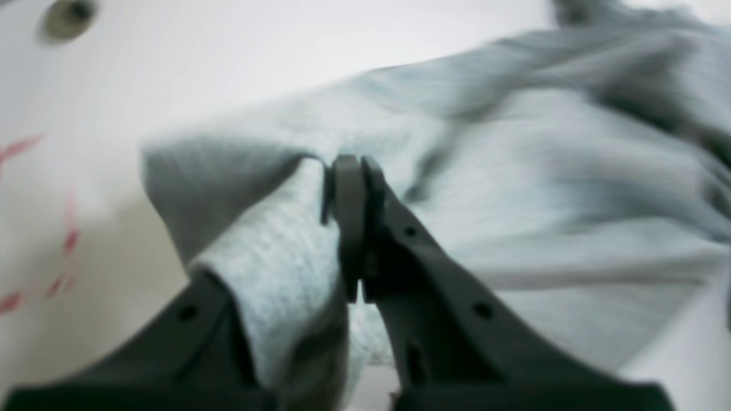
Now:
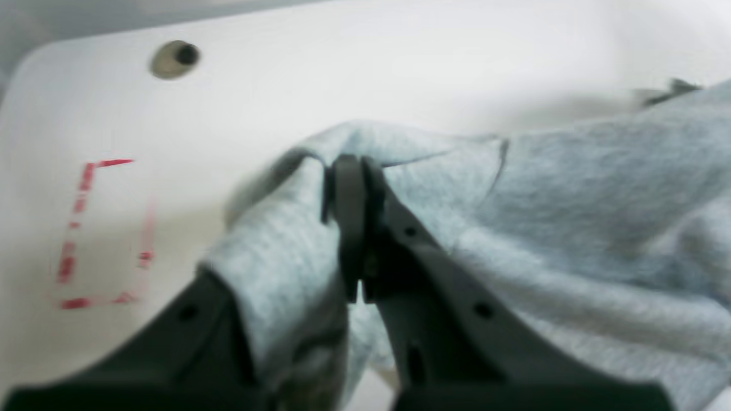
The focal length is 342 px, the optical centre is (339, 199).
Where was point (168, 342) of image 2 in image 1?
on the gripper
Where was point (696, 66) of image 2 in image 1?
out of view
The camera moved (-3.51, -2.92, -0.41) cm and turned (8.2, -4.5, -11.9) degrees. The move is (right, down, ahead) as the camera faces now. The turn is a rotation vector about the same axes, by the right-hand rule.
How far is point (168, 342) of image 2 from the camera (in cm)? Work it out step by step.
In image 1: it moves with the camera, so can't triangulate
Depth by eye ≈ 5.7 cm
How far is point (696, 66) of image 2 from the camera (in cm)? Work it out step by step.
In image 1: out of view, so can't triangulate
Depth by eye ≈ 36.5 cm
